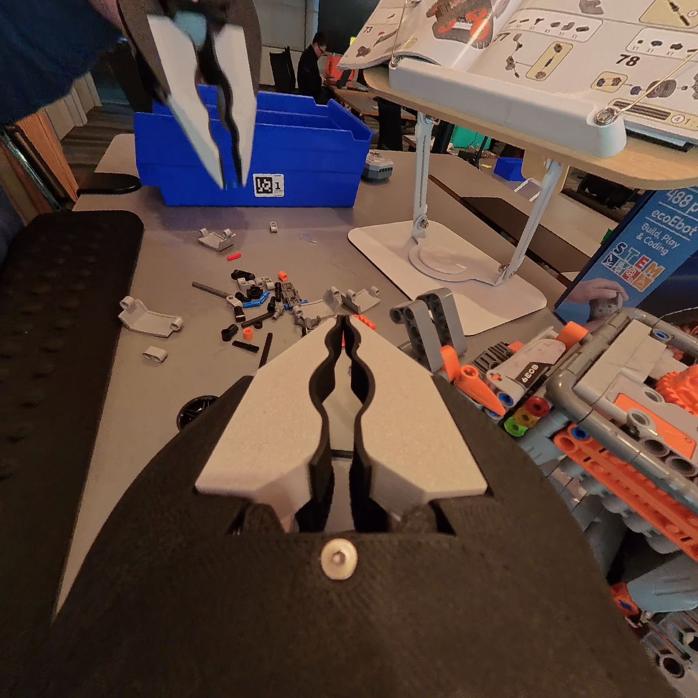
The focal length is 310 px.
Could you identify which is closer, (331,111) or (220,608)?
(220,608)

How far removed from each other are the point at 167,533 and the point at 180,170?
1.434 ft

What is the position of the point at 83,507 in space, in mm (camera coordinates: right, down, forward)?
(-143, 85, 163)

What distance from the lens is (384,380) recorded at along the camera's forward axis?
0.094m

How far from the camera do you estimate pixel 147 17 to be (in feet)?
0.651

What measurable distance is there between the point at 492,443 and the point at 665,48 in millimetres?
299

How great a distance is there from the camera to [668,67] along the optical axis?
0.642 ft

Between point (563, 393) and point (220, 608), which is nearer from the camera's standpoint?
point (220, 608)

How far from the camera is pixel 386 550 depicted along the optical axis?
0.167 feet

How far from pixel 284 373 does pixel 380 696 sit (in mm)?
72

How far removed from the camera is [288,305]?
11.53 inches

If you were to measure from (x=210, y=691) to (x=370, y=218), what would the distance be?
0.495 metres

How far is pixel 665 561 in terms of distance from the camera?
11.6cm

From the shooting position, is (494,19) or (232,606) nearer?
(232,606)

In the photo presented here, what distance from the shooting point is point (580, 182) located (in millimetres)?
2894

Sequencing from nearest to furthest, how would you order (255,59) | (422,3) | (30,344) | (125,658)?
(125,658) → (30,344) → (255,59) → (422,3)

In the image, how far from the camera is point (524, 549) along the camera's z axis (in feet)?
0.182

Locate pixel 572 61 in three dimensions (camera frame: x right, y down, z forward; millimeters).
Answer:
(159, -206, 221)

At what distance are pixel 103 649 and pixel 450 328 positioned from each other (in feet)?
0.432

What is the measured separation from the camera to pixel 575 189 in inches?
112.91

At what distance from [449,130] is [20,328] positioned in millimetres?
1165

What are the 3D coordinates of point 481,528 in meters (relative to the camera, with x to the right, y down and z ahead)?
(0.025, 0.033, 0.058)

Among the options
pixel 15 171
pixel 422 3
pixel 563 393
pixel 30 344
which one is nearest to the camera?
pixel 563 393
